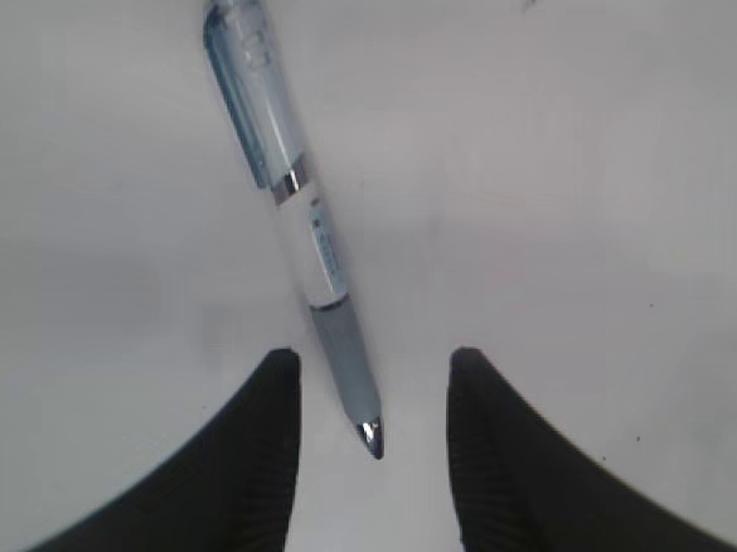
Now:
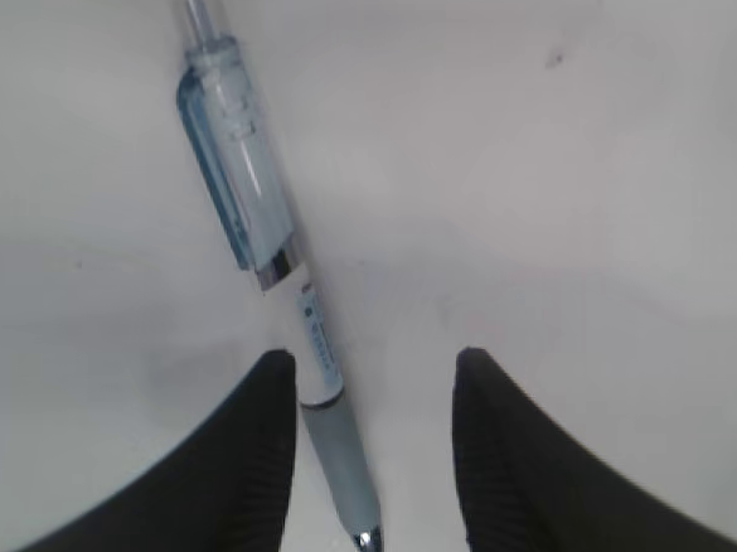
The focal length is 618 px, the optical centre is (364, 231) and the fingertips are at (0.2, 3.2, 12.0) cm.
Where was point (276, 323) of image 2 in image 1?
[289, 235]
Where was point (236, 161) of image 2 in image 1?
[253, 90]
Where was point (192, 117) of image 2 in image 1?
[216, 52]
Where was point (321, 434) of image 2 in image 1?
[328, 333]
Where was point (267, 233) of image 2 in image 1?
[281, 154]
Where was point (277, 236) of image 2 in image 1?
[290, 156]
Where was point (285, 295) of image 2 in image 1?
[296, 207]
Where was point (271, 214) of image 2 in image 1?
[284, 137]
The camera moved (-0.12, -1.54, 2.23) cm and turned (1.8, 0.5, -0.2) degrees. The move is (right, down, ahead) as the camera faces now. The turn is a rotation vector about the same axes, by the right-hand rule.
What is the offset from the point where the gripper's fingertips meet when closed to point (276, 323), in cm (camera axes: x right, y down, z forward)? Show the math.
Same point in image 1: (289, 235)
Lens distortion: small
Without the rotation = (289, 235) rotated by (-1.8, -0.5, 0.2) degrees = (283, 254)
Disparity in y = 254 − 323 = -69 px
Pixels from centre = 254 − 231 = 23 px
Depth = (focal length × move down − pixels from centre × move ahead) / disparity = (618 × (-1.54) − 23 × 2.23) / (-69) = (-951.72 − 51.29) / (-69) = -1003.01 / (-69) = 14.5 cm
Right of the camera = (x − centre x) × depth / focal length = (276 − 364) × 14.5 / 618 = -2.1 cm
Down from the camera = (y − centre y) × depth / focal length = (323 − 231) × 14.5 / 618 = 2.2 cm
Offset = (right, down, depth) − fingertips = (-2.1, 2.2, 14.5) − (0.2, 3.2, 12.0) = (-2.3, -1.0, 2.5) cm
Would the fingertips close on that exact spot? no
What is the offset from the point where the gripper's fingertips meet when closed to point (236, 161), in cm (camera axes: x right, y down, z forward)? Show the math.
Same point in image 1: (253, 90)
Lens distortion: small
Without the rotation = (253, 90) rotated by (-1.8, -0.5, 0.2) degrees = (249, 110)
Disparity in y = 110 − 161 = -51 px
Pixels from centre = 110 − 231 = -121 px
Depth = (focal length × move down − pixels from centre × move ahead) / disparity = (618 × (-1.54) − (-121) × 2.23) / (-51) = (-951.72 − (-269.83)) / (-51) = -681.89 / (-51) = 13.4 cm
Right of the camera = (x − centre x) × depth / focal length = (236 − 364) × 13.4 / 618 = -2.8 cm
Down from the camera = (y − centre y) × depth / focal length = (161 − 231) × 13.4 / 618 = -1.5 cm
Offset = (right, down, depth) − fingertips = (-2.8, -1.5, 13.4) − (0.2, 3.2, 12.0) = (-3.0, -4.7, 1.4) cm
Would the fingertips close on that exact spot? no
